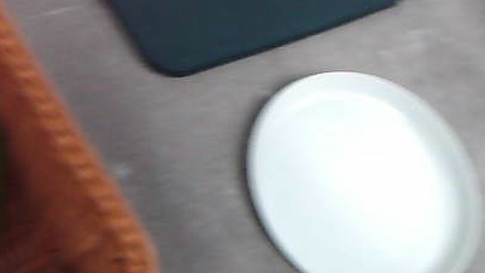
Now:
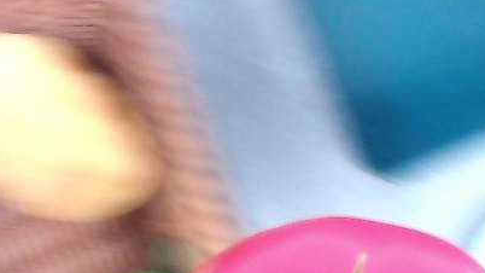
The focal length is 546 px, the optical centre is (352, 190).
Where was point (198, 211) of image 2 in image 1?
[6, 46]
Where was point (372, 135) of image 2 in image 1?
[157, 46]
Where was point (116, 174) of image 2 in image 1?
out of view
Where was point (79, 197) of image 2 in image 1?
out of view
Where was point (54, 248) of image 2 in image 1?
out of view
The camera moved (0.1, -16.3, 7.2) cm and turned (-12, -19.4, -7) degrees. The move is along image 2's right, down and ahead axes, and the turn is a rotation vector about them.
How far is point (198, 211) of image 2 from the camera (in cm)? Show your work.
In image 1: (6, 46)
Lens distortion: small
Corrected for the turn = (6, 46) rotated by (12, 19.4, 7) degrees = (234, -85)
Shift in y = -85 − 211 = -296 px
Pixels from centre = -85 − 190 = -275 px
Depth = (focal length × move down − pixels from centre × move ahead) ÷ shift = (546 × (-16.3) − (-275) × 7.2) ÷ (-296) = (-8899.8 − (-1980)) ÷ (-296) = -6919.8 ÷ (-296) = 23.4 cm
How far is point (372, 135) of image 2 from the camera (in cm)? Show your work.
In image 1: (157, 46)
Lens distortion: small
Corrected for the turn = (157, 46) rotated by (12, 19.4, 7) degrees = (368, -86)
Shift in y = -86 − 135 = -221 px
Pixels from centre = -86 − 190 = -276 px
Depth = (focal length × move down − pixels from centre × move ahead) ÷ shift = (546 × (-16.3) − (-276) × 7.2) ÷ (-221) = (-8899.8 − (-1987.2)) ÷ (-221) = -6912.6 ÷ (-221) = 31.3 cm
